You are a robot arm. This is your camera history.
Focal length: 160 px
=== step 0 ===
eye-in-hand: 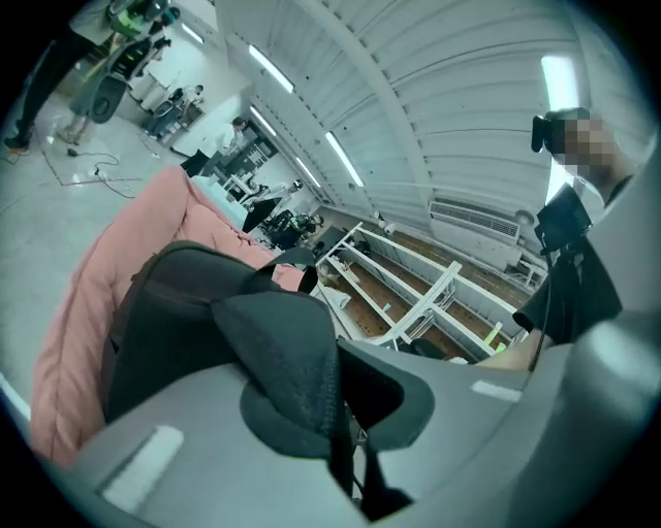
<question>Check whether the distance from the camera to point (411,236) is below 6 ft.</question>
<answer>Nope.</answer>
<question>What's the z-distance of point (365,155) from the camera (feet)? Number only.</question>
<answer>8.7</answer>
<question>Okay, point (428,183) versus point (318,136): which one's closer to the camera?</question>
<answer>point (428,183)</answer>
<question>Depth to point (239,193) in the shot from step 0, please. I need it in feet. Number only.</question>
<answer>11.3</answer>
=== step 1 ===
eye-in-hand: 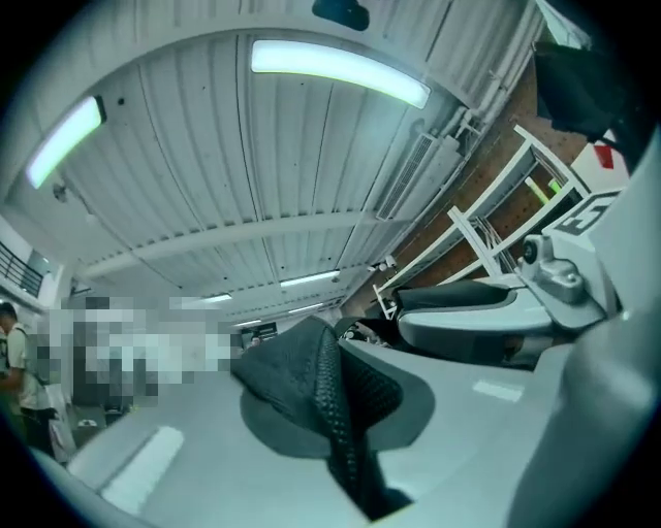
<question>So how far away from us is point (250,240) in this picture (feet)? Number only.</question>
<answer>7.1</answer>
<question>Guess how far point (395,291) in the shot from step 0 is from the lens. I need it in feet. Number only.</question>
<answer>7.9</answer>
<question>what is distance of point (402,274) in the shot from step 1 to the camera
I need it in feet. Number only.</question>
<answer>7.3</answer>
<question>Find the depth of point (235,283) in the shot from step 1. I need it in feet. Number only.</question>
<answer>10.1</answer>
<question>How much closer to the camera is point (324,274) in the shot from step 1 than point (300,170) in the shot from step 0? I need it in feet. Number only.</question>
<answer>5.0</answer>
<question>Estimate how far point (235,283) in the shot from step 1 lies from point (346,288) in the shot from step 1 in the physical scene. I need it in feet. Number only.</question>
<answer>11.3</answer>
